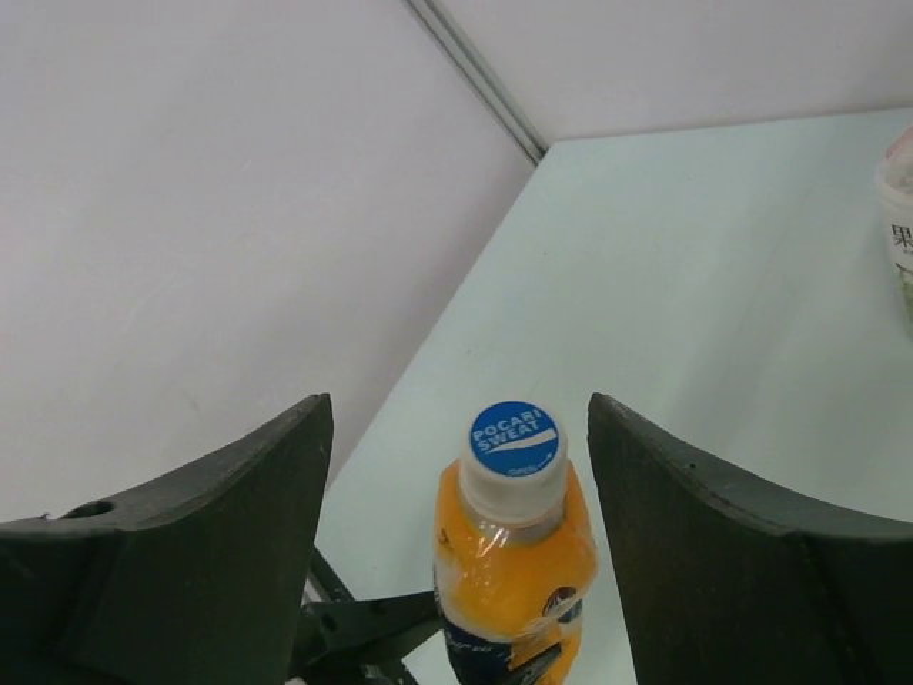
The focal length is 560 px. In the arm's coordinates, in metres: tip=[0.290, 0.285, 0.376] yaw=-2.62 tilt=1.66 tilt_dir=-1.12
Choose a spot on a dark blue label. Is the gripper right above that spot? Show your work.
Dark blue label: pixel (511, 435)
Spot straight below the gripper: (507, 446)
Error right in the picture: about 0.001 m
Error up in the picture: about 0.004 m
Picture right, in the arm's axes = (cos(yaw), sin(yaw)) = (cos(-2.62), sin(-2.62)) = (-0.867, -0.498)
Picture up, in the arm's axes = (-sin(yaw), cos(yaw)) = (0.498, -0.867)
Move = error right * picture right + error up * picture up = 0.001 * (-0.867, -0.498) + 0.004 * (0.498, -0.867) = (0.001, -0.004) m
New position = tip + move = (0.290, 0.285) + (0.001, -0.004) = (0.291, 0.281) m
Distance to move = sqrt(0.001^2 + (-0.004)^2) = 0.004 m
Lined up (within 0.02 m)? 0.004 < 0.02, so yes
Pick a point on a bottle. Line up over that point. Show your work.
Bottle: pixel (515, 550)
Spot straight below the gripper: (507, 446)
Error right in the picture: about -0.017 m
Error up in the picture: about -0.017 m
Picture right, in the arm's axes = (cos(yaw), sin(yaw)) = (cos(-2.62), sin(-2.62)) = (-0.867, -0.498)
Picture up, in the arm's axes = (-sin(yaw), cos(yaw)) = (0.498, -0.867)
Move = error right * picture right + error up * picture up = -0.017 * (-0.867, -0.498) + (-0.017) * (0.498, -0.867) = (0.006, 0.023) m
New position = tip + move = (0.290, 0.285) + (0.006, 0.023) = (0.296, 0.308) m
Distance to move = sqrt(0.006^2 + 0.023^2) = 0.024 m
Lined up before the move (within 0.02 m)? 0.024 >= 0.02, so no
